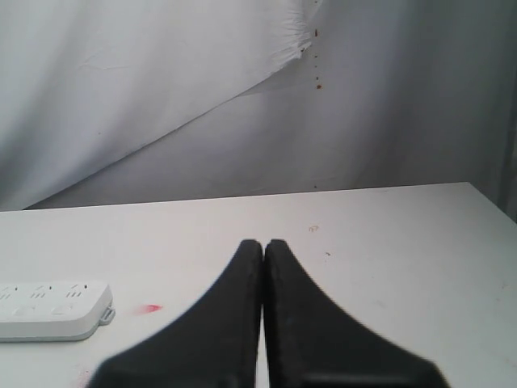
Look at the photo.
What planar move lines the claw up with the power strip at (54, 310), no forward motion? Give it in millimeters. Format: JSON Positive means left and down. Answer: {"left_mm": 208, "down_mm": 200}
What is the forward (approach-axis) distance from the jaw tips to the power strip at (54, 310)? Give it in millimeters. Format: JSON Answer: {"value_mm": 240}
